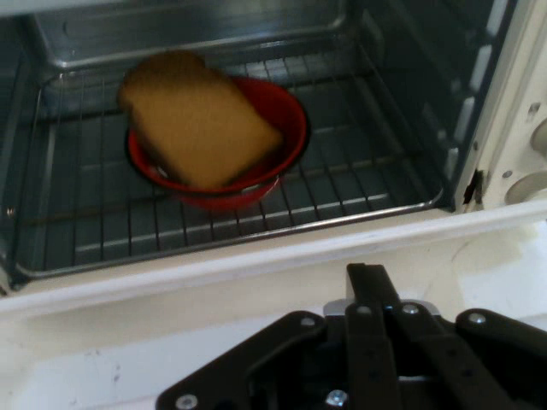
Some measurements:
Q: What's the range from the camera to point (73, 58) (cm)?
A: It's 60.4cm away.
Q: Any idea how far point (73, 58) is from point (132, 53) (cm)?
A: They're about 6.7cm apart.
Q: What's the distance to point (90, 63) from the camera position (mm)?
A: Close to 606mm.
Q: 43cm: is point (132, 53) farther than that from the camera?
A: yes
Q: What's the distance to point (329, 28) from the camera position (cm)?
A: I'd say 62.6cm.
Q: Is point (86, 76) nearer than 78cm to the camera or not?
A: yes
